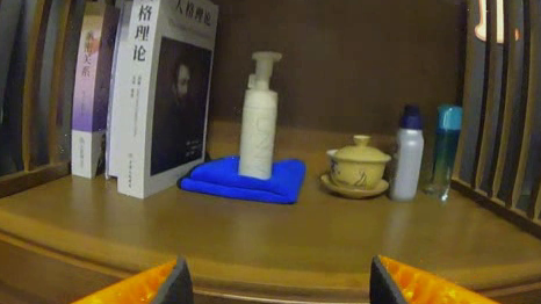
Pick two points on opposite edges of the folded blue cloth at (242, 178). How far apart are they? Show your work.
Real size ≈ 13.7 cm
Edges: (186, 176), (301, 182)
Apparent size = √((301 − 186)² + (182 − 176)²) = 115 px
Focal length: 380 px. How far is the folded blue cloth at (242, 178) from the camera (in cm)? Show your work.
Distance from the camera = focal length × real size / apparent size = 380 × 13.7 / 115 = 45.3 cm
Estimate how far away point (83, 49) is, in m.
0.403
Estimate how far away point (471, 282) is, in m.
0.230
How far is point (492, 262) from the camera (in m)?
0.259
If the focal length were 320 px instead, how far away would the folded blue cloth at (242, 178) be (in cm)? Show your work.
Distance from the camera = focal length × real size / apparent size = 320 × 13.7 / 115 = 38.1 cm
